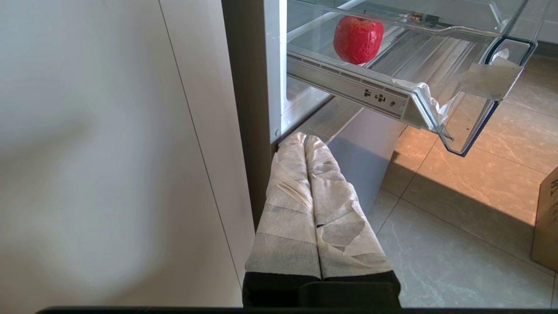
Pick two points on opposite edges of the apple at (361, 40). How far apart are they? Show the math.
Actual span ≈ 7.7 cm
Endpoints: (334, 36), (381, 44)
Span in the image = √((381 − 334)² + (44 − 36)²) = 48 px
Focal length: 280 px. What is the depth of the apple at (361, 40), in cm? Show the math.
Depth = focal length × actual span / span in the image = 280 × 7.7 / 48 = 44.9 cm
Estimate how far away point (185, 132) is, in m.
0.285
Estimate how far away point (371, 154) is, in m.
0.736
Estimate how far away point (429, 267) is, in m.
1.079
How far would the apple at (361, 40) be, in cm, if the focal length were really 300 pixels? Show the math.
Depth = focal length × actual span / span in the image = 300 × 7.7 / 48 = 48.1 cm
